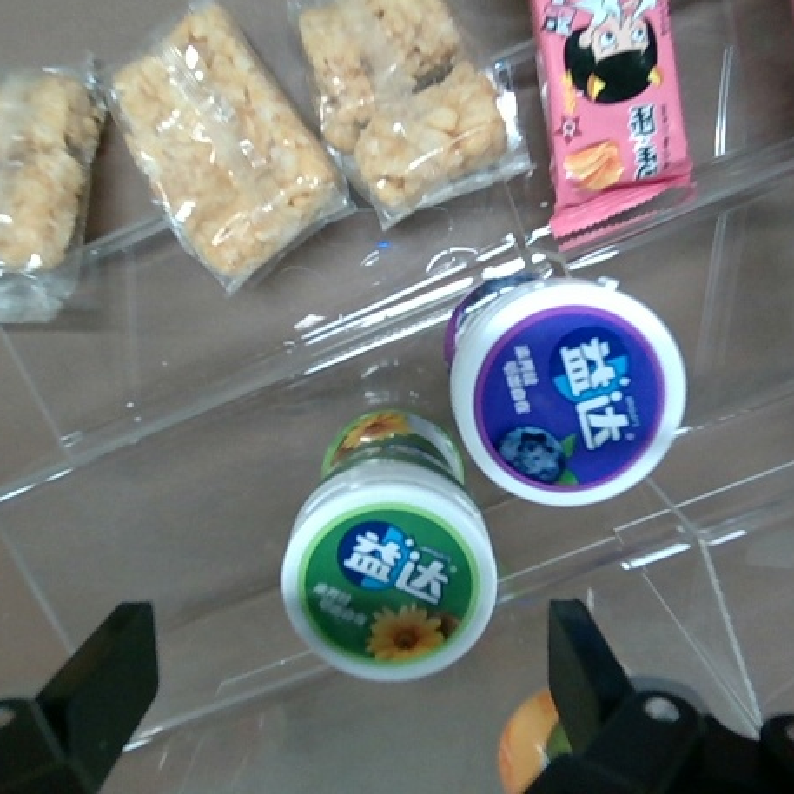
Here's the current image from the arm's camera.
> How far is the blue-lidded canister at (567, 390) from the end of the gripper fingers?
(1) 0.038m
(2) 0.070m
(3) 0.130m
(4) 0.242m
2
